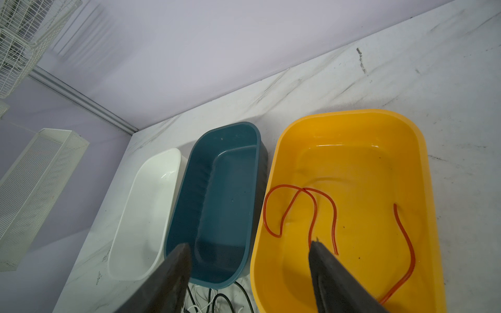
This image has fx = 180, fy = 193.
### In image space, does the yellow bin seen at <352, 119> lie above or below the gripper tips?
above

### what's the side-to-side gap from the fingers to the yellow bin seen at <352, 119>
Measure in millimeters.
right 144

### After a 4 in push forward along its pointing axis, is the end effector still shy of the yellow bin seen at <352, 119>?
yes

